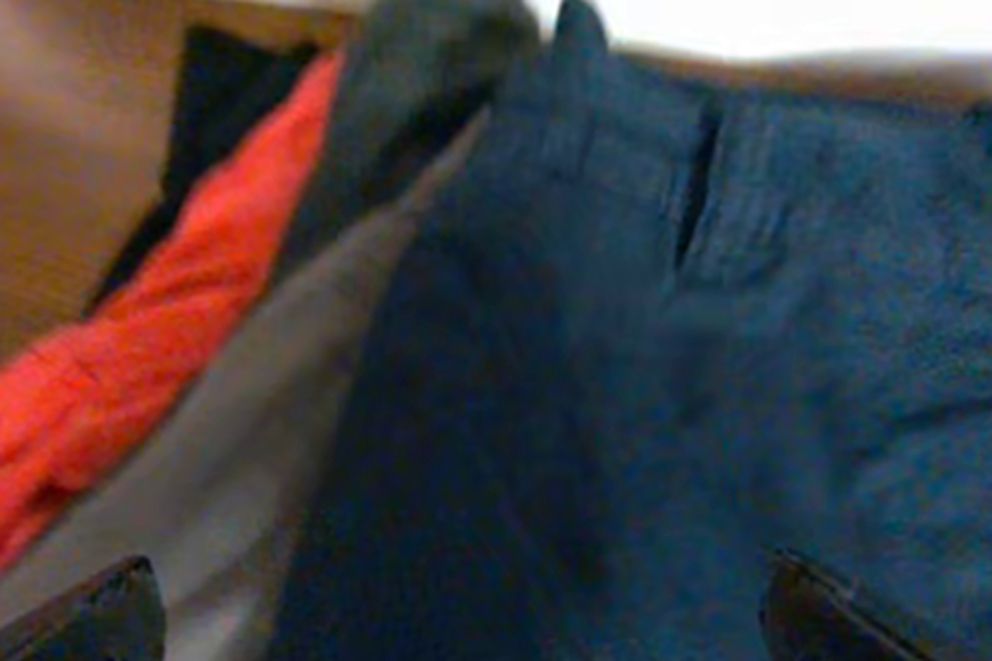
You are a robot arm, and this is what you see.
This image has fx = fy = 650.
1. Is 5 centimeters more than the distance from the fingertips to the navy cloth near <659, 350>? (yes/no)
no
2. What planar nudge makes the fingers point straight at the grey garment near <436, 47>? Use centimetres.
left by 0.9 centimeters, then up by 7.0 centimeters
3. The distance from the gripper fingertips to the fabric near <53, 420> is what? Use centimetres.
12.8 centimeters
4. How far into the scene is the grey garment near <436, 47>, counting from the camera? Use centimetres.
18.6 centimeters
